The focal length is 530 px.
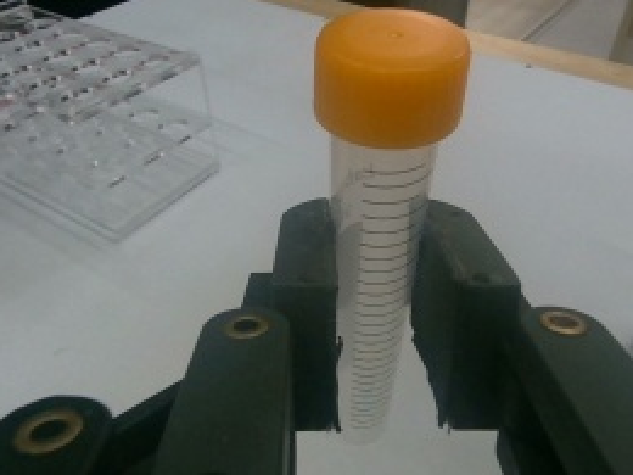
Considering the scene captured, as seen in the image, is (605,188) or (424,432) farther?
(605,188)

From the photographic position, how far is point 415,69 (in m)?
0.06

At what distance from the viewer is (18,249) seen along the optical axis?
0.909 ft

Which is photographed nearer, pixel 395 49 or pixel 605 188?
pixel 395 49

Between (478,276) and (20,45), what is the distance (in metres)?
0.31

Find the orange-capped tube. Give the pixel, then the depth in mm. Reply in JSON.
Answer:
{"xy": [381, 215], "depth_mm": 83}

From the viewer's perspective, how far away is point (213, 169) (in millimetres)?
323

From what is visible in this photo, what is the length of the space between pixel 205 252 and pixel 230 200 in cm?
4.2

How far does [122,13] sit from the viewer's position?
53.6 centimetres

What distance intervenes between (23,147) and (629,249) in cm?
32.0

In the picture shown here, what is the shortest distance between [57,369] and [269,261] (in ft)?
0.34

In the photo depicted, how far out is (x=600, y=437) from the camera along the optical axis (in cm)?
5.2

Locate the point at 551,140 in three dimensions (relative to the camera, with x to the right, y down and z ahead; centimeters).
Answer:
(15.5, -6.4, 34.4)

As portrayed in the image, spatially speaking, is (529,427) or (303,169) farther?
(303,169)

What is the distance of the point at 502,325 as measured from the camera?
77mm

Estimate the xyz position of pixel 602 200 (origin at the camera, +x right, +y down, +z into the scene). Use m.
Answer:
(0.163, -0.021, 0.294)

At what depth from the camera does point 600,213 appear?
0.942ft

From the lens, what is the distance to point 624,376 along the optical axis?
0.06 meters
